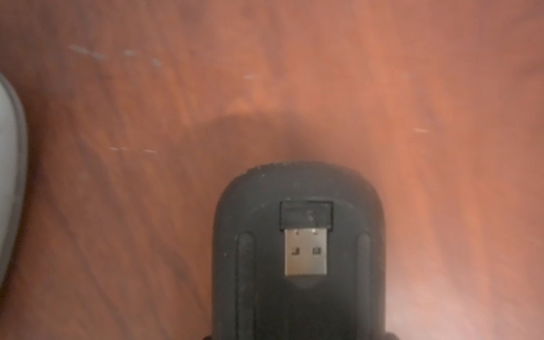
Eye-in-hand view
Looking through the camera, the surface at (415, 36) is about 113 mm away.
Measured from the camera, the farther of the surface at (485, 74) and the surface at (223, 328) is the surface at (485, 74).
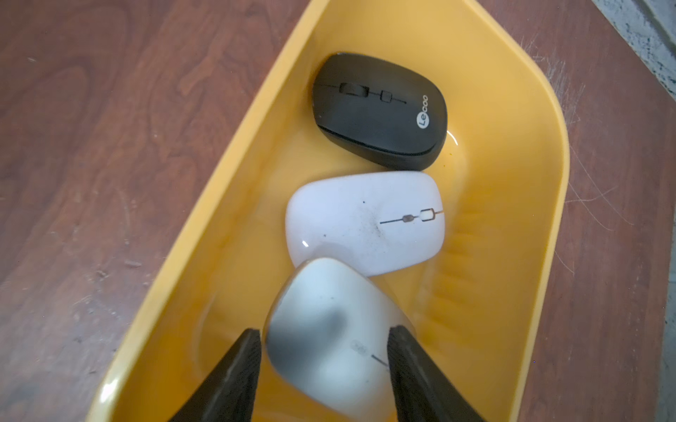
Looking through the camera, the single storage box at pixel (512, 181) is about 160 mm away.
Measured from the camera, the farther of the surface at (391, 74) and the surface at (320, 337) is the surface at (391, 74).
